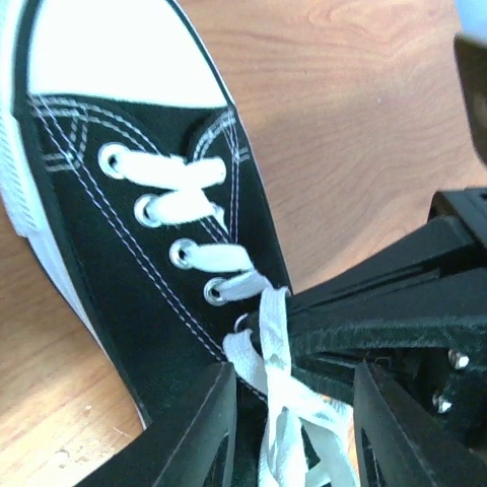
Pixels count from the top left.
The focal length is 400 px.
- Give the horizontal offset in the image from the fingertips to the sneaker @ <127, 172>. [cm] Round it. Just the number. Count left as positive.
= 5
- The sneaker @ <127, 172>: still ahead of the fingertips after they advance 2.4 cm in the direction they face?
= Yes.
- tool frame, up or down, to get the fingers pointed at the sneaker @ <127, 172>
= up
